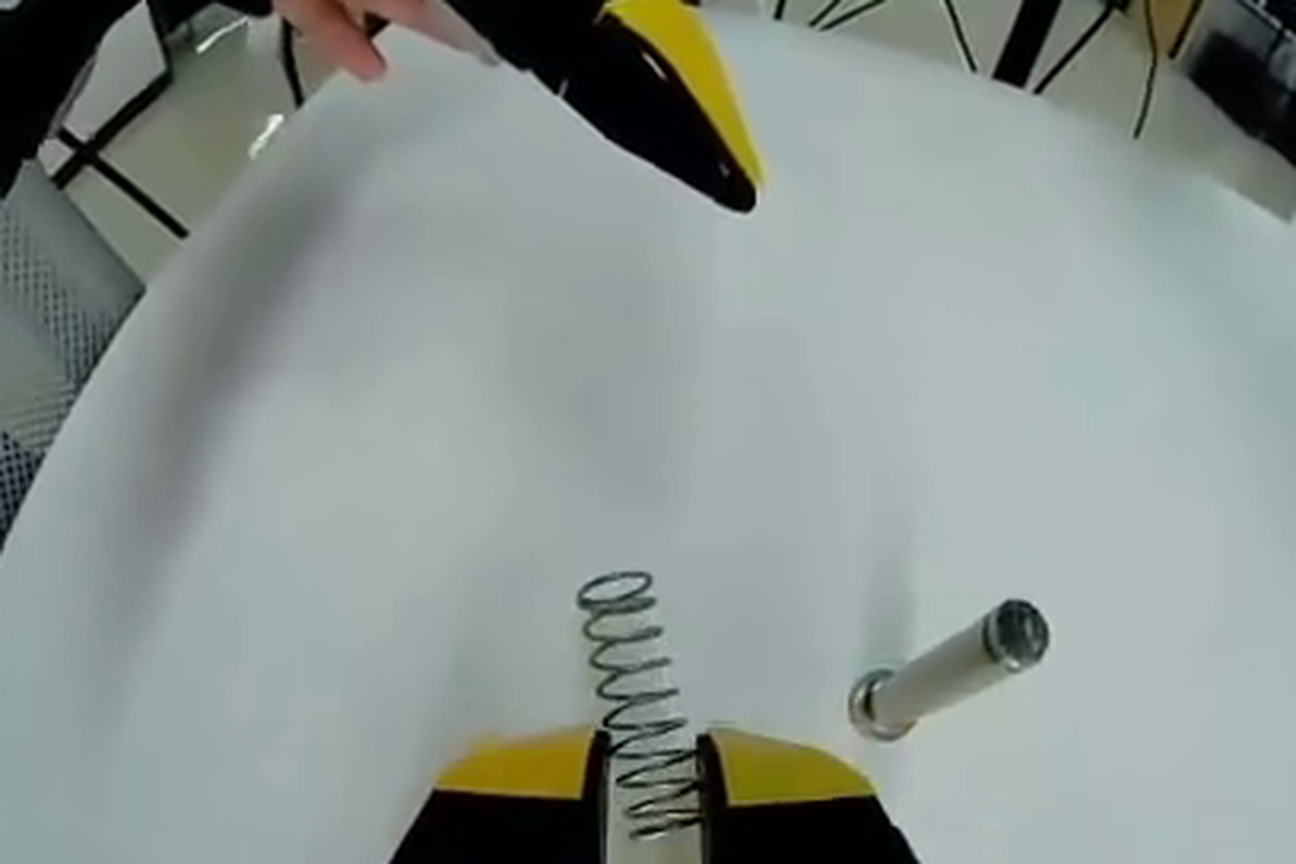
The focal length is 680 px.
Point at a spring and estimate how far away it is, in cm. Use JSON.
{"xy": [655, 767], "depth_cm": 13.0}
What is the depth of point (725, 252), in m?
0.219
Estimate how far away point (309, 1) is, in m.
0.138
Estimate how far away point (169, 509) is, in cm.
15.1
